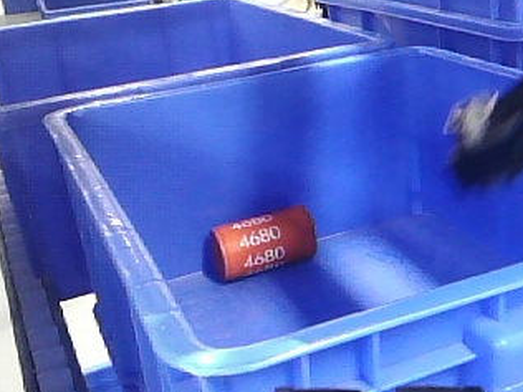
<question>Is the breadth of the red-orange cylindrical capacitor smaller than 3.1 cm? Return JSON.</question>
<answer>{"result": false}</answer>
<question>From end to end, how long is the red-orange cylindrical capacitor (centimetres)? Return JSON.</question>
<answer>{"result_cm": 8.3}</answer>
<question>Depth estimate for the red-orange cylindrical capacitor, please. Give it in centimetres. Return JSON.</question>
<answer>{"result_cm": 66.0}</answer>
